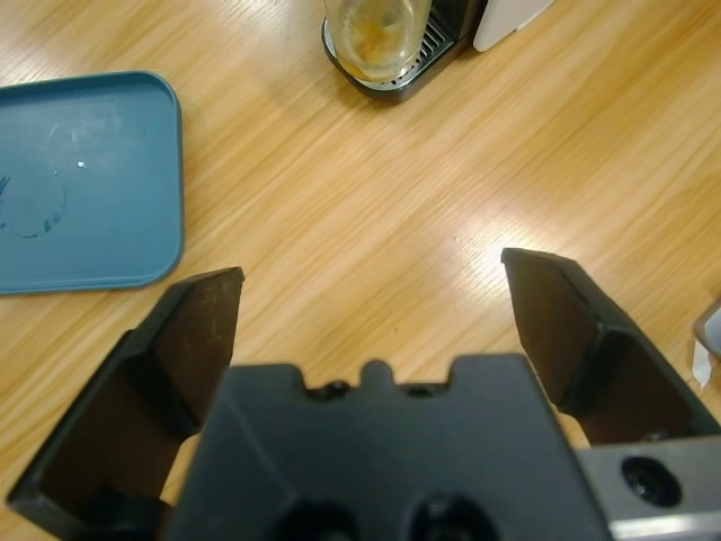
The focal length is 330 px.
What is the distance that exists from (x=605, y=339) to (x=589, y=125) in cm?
26.7

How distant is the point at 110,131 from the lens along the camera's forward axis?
0.265 meters

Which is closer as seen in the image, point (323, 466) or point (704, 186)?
point (323, 466)

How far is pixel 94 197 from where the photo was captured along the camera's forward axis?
26.2 cm

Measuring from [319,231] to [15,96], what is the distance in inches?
11.12

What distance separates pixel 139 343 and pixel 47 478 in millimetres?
29

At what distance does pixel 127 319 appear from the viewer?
257 millimetres

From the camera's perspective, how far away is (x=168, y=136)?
26.4 cm

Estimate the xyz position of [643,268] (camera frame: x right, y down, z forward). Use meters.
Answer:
(0.214, -0.018, 0.257)

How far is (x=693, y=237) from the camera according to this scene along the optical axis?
0.258m

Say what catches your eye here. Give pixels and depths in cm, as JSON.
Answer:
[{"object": "coffee", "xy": [374, 40], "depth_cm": 20.2}]

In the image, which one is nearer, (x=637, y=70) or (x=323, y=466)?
(x=323, y=466)

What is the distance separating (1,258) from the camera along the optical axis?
26.1cm

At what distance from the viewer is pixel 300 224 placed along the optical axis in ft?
0.855

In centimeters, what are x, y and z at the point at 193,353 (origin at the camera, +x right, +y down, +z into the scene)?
(-4.7, 1.6, 8.9)

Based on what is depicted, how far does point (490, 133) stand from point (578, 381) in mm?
238

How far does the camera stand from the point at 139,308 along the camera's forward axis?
0.845 feet
